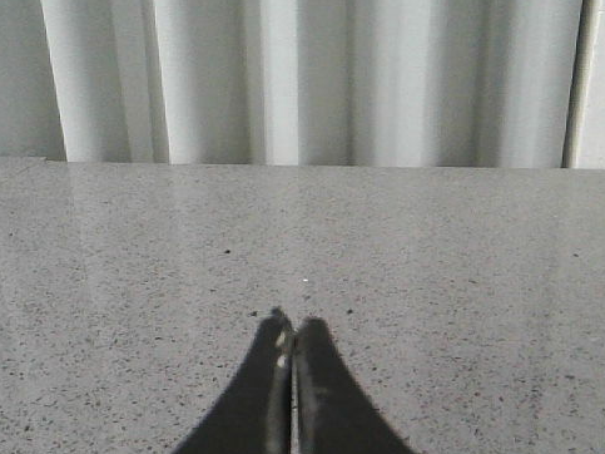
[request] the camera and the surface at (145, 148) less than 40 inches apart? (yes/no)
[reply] Yes.
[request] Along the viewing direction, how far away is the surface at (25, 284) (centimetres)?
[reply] 43.4 centimetres from the camera.
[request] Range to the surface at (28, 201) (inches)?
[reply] It's roughly 23.0 inches from the lens.
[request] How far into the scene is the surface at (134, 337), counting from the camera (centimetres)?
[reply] It's roughly 36.9 centimetres from the lens.
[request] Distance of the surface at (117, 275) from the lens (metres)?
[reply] The surface at (117, 275) sits about 0.443 metres away.
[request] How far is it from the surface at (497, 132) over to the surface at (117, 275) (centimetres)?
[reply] Just about 41.4 centimetres.
